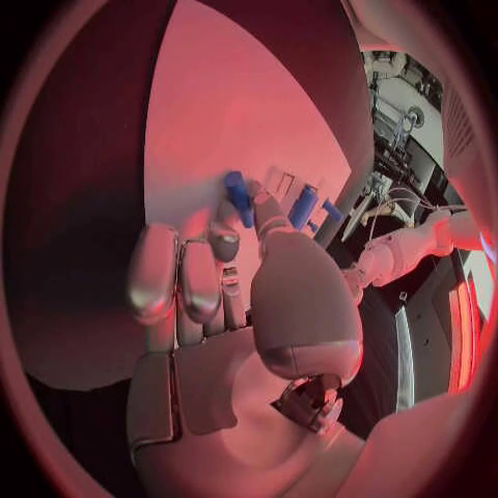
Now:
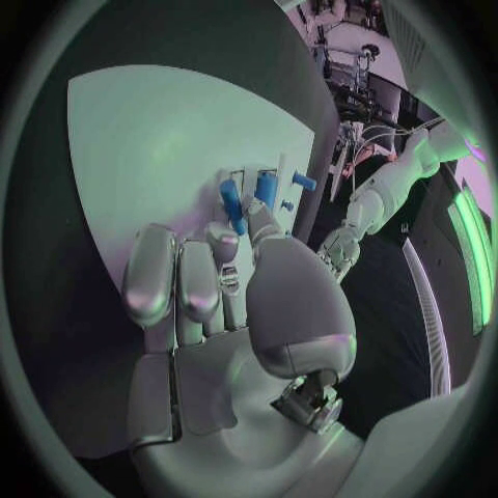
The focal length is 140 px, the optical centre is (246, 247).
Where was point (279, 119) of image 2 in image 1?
[330, 146]
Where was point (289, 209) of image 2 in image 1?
[313, 229]
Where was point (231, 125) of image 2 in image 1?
[296, 130]
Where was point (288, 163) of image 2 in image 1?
[325, 188]
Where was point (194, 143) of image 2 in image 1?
[265, 129]
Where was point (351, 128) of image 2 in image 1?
[379, 180]
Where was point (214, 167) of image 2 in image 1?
[271, 160]
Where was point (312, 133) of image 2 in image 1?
[349, 169]
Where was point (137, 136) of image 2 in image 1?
[223, 90]
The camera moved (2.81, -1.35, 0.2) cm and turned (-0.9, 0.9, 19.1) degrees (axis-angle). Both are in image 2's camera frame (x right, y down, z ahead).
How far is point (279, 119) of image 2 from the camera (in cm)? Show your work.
Match in image 1: (330, 146)
Lens distortion: too large to triangulate
Depth ≈ 15.8 cm
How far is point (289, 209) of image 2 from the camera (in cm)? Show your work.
Match in image 1: (313, 229)
Lens distortion: too large to triangulate
Depth ≈ 24.1 cm
